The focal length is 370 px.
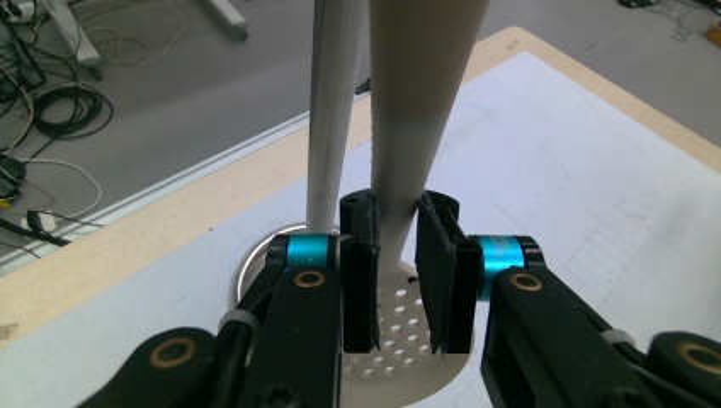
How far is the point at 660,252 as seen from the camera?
428mm

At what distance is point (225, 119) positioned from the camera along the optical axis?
1.338m

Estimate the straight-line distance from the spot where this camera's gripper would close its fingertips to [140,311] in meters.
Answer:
0.290

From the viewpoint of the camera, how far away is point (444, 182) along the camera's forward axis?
1.443ft

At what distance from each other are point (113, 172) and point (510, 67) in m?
1.167

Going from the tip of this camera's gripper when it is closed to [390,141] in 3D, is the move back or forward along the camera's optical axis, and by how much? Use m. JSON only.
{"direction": "back", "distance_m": 0.026}

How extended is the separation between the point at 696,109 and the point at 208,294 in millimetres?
2408

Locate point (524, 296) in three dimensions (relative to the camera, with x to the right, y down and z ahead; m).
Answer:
(0.029, 0.016, 0.065)

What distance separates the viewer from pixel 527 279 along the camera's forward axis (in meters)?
0.071

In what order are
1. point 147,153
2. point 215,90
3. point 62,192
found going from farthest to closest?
point 215,90
point 147,153
point 62,192

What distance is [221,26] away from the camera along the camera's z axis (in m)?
1.634

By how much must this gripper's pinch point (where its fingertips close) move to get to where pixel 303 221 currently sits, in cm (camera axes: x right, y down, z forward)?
(-6.9, 1.1, 26.8)

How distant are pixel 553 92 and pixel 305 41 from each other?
52.42 inches

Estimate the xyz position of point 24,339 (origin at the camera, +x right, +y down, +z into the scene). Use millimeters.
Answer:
(-263, 106, 287)

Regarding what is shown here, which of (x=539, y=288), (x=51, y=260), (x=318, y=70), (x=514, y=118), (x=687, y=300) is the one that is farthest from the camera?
(x=514, y=118)

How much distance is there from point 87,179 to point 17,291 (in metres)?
0.976

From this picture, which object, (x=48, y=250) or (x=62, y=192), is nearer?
(x=48, y=250)

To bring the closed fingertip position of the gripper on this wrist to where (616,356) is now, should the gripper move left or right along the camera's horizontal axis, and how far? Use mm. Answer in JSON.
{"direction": "right", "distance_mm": 27}

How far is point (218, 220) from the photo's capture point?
381 mm

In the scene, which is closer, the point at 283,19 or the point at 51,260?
the point at 51,260

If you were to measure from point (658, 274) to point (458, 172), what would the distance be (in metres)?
0.248

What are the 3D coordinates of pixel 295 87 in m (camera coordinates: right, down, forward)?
(-0.265, -0.468, 1.484)

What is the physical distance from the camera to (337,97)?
0.145 m

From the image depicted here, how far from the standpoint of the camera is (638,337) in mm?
362

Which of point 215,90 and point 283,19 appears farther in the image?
point 283,19

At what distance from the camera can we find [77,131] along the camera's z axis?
120.3 centimetres

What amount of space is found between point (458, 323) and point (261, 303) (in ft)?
0.142
